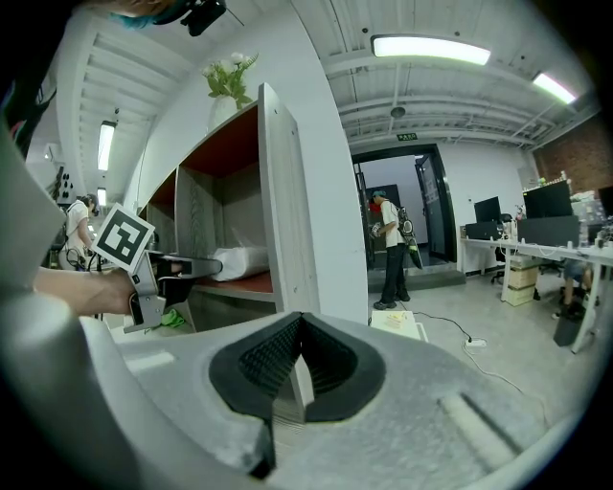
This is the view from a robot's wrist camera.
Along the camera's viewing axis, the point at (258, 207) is 321 mm out.
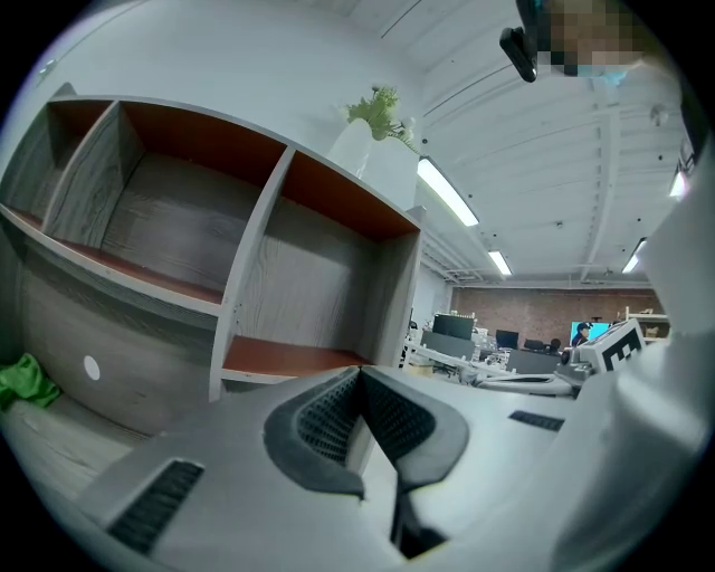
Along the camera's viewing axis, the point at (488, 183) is 1557 mm out.
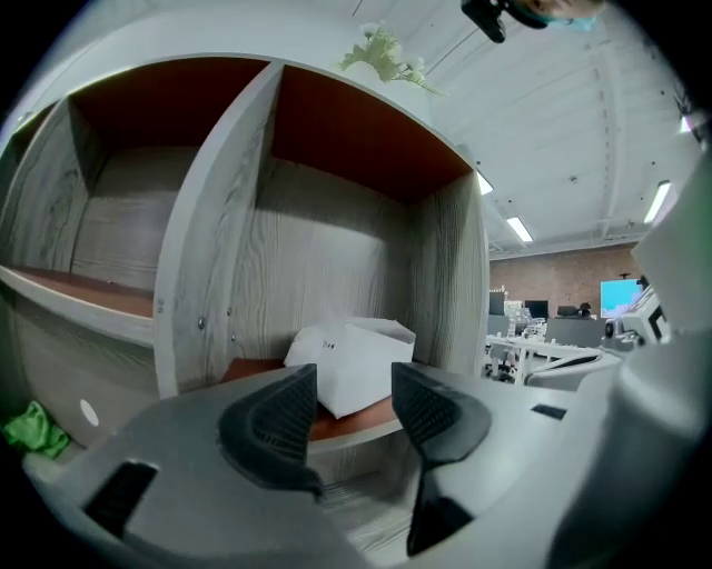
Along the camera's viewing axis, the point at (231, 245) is 124 mm out.
